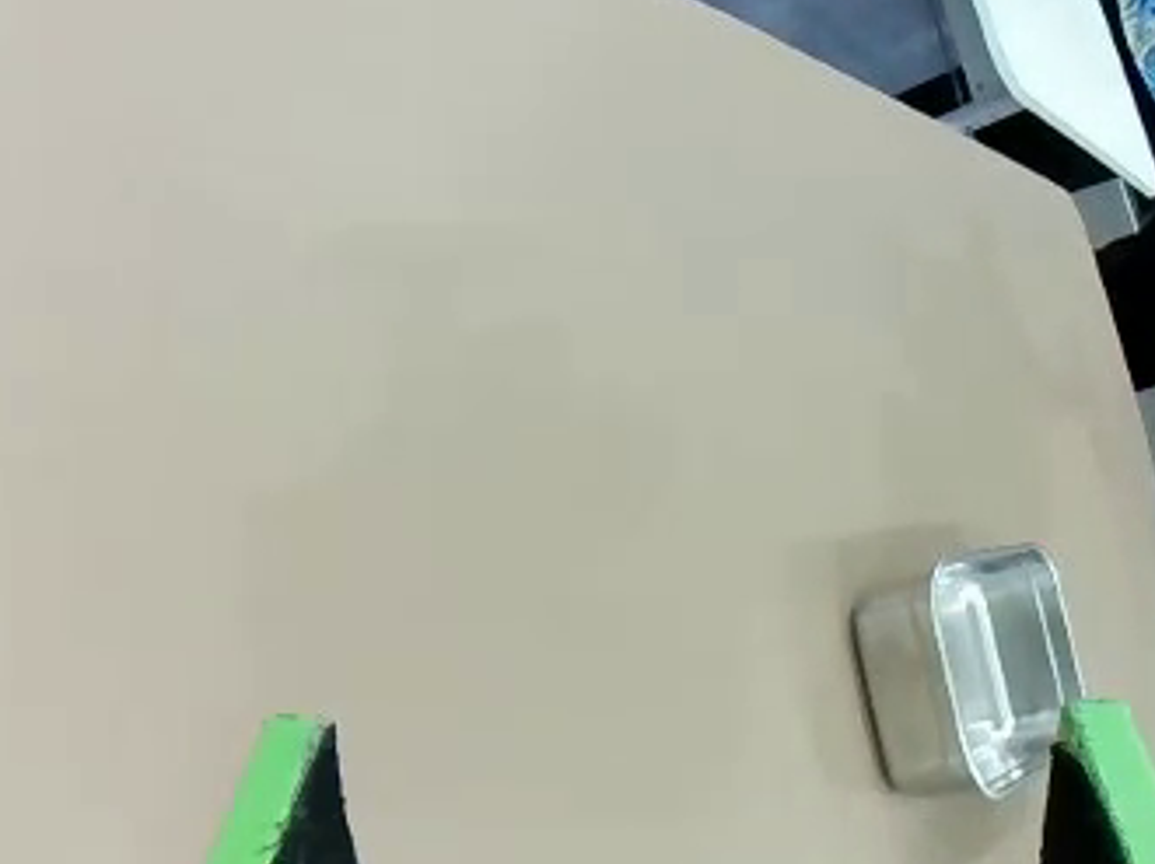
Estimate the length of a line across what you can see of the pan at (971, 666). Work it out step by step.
Actual size ≈ 12.4 cm
Edge pixels: (944, 560), (995, 796)
Size in the image = √((995 − 944)² + (796 − 560)²) = 241 px
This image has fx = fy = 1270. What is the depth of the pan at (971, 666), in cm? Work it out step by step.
Depth = focal length × actual size / size in the image = 1270 × 12.4 / 241 = 65.3 cm
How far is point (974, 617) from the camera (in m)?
0.668
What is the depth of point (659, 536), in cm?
55.1
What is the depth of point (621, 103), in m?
0.626
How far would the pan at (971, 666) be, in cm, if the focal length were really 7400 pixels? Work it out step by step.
Depth = focal length × actual size / size in the image = 7400 × 12.4 / 241 = 380.7 cm
